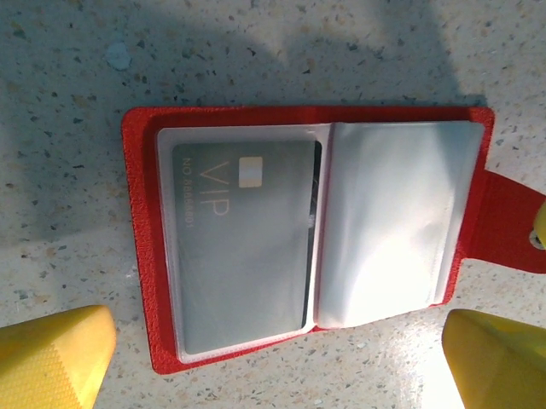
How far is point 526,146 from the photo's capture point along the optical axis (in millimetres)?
167

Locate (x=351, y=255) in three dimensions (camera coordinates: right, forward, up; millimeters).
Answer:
(34, 146, -22)

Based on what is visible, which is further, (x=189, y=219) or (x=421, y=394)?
(x=421, y=394)

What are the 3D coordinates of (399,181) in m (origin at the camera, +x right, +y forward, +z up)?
(0.054, 0.140, 0.010)

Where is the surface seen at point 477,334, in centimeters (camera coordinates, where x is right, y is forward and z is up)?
(4.9, 7.9, -3.1)

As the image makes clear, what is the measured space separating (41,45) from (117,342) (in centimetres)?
11.1

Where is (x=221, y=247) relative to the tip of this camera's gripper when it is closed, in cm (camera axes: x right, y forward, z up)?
(-2.0, 3.0, 1.8)

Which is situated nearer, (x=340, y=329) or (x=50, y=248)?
(x=50, y=248)

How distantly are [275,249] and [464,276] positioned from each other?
0.12 m

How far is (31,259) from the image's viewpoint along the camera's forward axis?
116 millimetres

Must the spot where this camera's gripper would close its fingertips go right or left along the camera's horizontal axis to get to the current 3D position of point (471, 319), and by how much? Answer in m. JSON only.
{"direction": "right", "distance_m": 0.048}

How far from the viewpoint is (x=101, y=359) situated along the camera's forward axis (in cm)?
8.8

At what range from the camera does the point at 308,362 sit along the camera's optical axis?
0.567ft

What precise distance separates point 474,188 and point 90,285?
175 mm

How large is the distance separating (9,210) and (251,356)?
117mm

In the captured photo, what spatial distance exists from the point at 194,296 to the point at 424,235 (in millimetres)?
107

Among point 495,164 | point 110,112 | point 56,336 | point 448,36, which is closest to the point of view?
point 56,336

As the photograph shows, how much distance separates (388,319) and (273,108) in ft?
0.43

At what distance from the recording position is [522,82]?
0.15 m

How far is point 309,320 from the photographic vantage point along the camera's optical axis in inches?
5.92

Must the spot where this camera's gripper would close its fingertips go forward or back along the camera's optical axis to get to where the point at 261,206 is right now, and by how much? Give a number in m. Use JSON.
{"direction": "forward", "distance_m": 0.030}

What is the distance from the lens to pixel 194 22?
106mm

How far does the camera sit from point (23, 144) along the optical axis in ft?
0.34

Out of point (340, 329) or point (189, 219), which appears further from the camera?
point (340, 329)

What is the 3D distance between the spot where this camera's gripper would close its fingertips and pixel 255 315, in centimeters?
4.8

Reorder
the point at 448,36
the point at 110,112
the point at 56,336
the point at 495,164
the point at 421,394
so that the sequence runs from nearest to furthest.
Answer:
the point at 56,336 → the point at 110,112 → the point at 448,36 → the point at 495,164 → the point at 421,394

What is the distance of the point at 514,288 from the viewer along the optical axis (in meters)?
0.20
